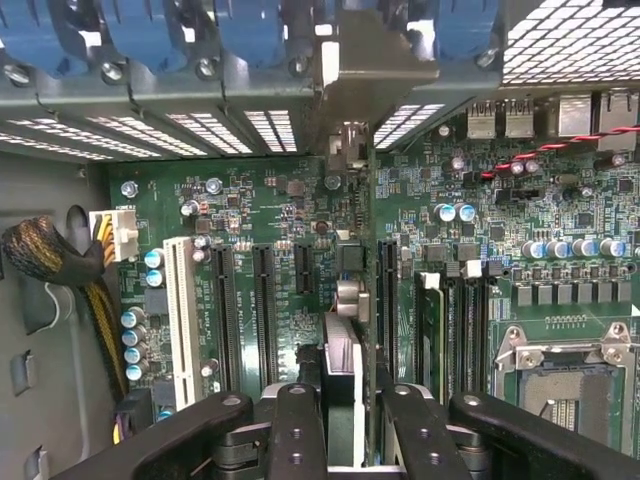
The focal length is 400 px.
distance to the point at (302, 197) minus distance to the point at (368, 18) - 120 millimetres
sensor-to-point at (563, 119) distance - 168 millimetres
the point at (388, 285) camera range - 195 millimetres
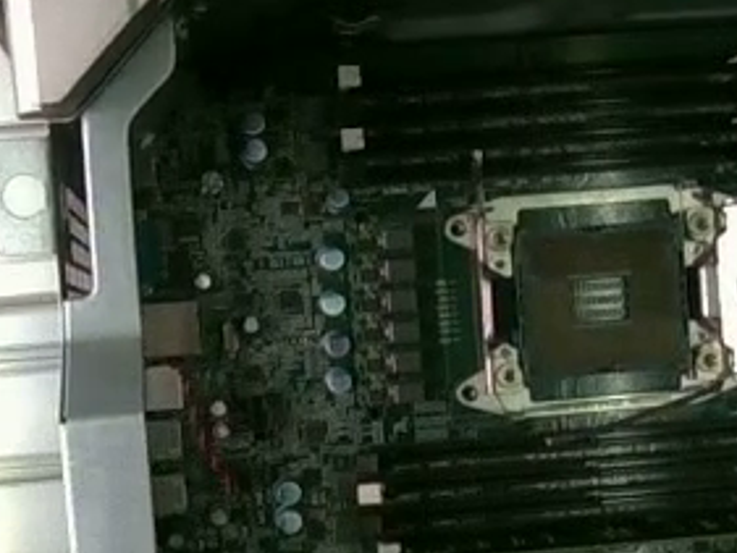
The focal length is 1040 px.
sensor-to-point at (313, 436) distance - 350 millimetres
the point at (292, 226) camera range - 353 millimetres
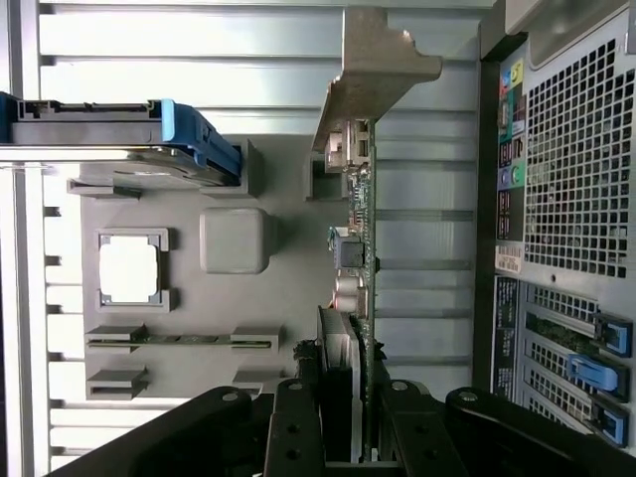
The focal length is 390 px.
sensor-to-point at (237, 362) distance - 313 millimetres
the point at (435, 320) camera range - 316 millimetres
